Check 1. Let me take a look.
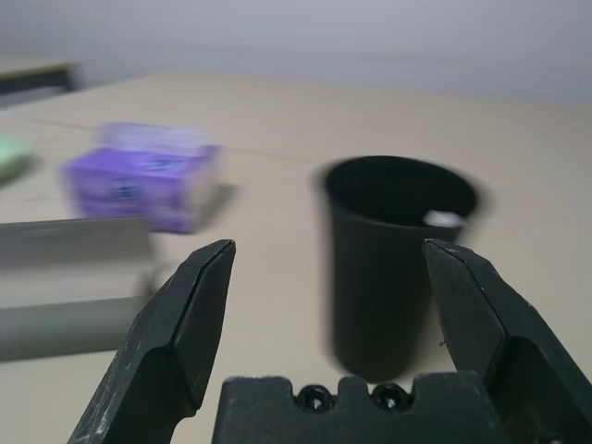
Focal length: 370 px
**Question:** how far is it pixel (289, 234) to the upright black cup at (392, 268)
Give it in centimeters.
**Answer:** 19.1

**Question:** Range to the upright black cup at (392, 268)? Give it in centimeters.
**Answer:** 17.3

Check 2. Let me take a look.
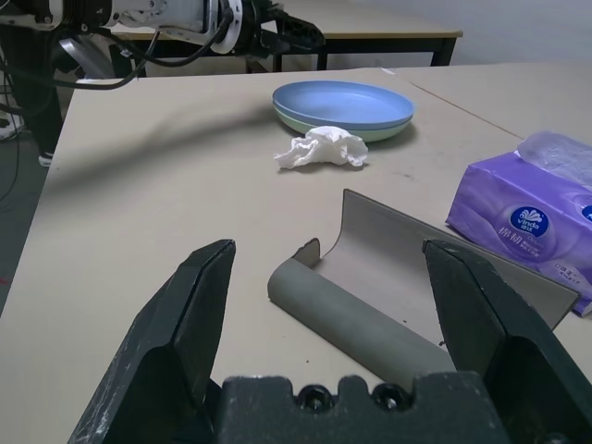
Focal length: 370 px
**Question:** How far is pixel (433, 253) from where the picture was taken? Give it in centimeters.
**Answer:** 11.6

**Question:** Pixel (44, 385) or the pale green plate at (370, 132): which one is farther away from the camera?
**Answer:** pale green plate at (370, 132)

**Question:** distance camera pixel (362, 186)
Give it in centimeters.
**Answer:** 37.6

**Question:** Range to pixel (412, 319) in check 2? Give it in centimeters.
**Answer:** 23.6

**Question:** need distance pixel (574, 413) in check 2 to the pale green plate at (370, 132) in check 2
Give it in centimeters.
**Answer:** 40.6

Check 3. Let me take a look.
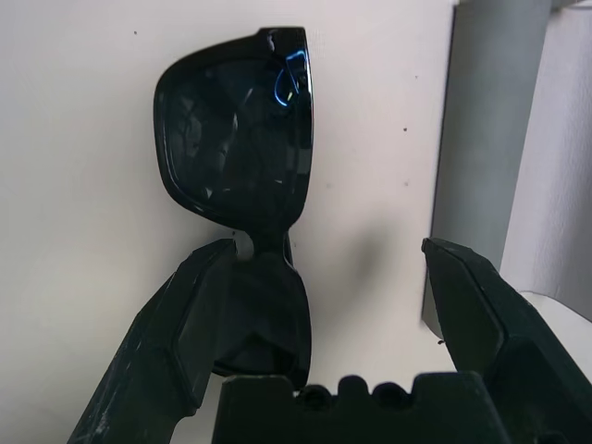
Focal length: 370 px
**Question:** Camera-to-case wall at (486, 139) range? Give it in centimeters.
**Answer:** 15.2

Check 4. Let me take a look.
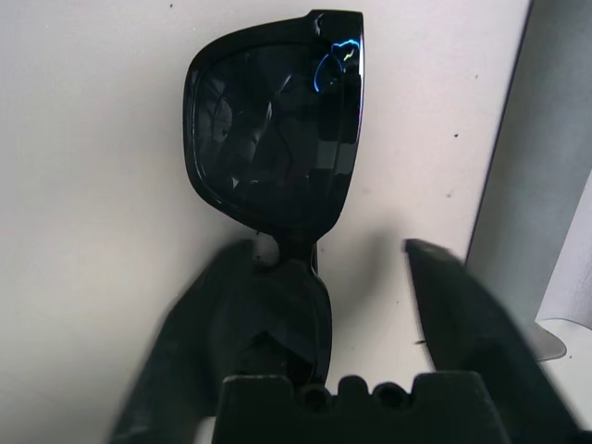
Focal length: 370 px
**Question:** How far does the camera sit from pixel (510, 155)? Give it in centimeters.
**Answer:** 14.5

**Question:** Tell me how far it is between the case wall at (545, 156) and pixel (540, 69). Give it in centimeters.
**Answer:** 3.1

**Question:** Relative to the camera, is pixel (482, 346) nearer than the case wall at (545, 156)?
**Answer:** yep

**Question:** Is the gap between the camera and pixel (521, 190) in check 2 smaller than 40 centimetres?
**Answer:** yep

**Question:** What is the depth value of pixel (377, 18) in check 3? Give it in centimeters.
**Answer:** 14.1

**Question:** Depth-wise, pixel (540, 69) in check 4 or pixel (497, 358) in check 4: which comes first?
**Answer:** pixel (497, 358) in check 4

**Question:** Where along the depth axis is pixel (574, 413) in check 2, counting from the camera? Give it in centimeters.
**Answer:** 6.3

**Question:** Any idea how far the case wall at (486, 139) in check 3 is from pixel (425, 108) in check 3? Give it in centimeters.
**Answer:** 2.9

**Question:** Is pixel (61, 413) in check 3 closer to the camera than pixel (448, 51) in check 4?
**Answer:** nope

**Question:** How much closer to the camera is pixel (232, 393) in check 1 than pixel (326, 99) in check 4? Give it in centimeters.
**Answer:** 4.5

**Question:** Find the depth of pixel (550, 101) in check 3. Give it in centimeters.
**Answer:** 18.2

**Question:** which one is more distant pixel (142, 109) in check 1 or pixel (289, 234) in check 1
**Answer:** pixel (142, 109) in check 1

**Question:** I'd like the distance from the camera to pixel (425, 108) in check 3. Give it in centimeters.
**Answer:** 16.2

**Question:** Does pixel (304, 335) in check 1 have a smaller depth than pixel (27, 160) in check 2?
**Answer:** yep

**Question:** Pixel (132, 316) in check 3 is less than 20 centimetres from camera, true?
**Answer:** yep

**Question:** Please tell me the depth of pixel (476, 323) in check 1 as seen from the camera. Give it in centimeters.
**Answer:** 8.8

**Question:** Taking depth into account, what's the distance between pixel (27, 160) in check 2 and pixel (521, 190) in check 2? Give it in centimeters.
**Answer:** 232.8

